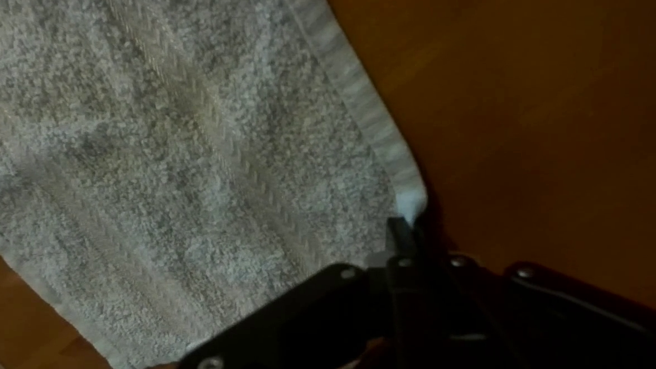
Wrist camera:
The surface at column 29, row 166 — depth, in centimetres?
20.2 cm or so.
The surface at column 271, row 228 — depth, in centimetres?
19.0 cm or so.
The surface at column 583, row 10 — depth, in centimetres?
13.7 cm or so.
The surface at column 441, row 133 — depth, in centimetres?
16.2 cm or so.
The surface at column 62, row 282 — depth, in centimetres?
23.0 cm or so.
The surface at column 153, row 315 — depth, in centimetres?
23.0 cm or so.
